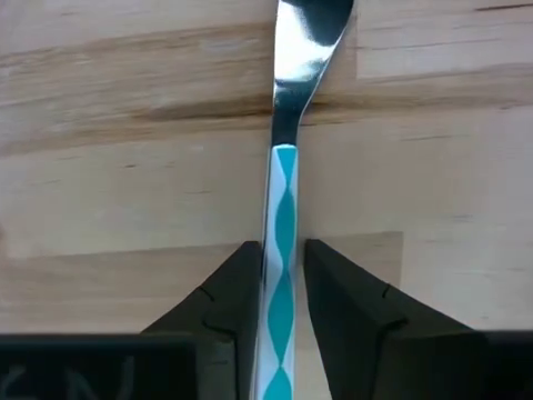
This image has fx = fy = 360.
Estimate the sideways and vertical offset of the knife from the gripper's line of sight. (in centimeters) right 0 centimeters, then up 7 centimeters
